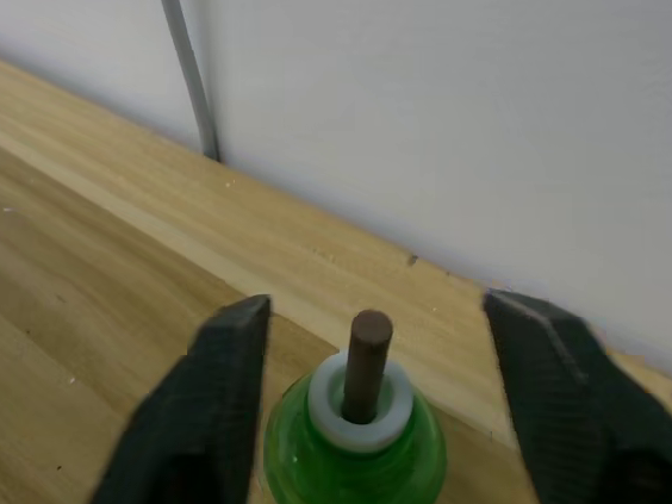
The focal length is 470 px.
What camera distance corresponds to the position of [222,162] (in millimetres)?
250

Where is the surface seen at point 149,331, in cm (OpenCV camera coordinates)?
(-6.7, 2.9, 16.6)

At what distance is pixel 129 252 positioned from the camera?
0.192 m

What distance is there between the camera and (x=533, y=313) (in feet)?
0.255

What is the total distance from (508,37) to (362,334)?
0.105 m

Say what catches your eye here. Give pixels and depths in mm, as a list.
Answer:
- green liquid bottle (352, 455): 91 mm
- thin brown wick (369, 362): 87 mm

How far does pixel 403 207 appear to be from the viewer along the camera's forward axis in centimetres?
20.0

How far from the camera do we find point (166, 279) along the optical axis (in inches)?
7.20

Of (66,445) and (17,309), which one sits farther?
(17,309)

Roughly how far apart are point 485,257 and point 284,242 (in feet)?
0.281

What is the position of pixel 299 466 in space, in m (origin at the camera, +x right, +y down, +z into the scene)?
(-0.008, 0.045, 0.096)

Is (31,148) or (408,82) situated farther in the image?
(31,148)

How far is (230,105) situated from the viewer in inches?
8.65

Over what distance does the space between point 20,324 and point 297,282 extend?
101 millimetres

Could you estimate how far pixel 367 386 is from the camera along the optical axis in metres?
0.088

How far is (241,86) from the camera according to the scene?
0.208 m

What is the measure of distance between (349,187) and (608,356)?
149 millimetres

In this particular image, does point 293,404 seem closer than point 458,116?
Yes
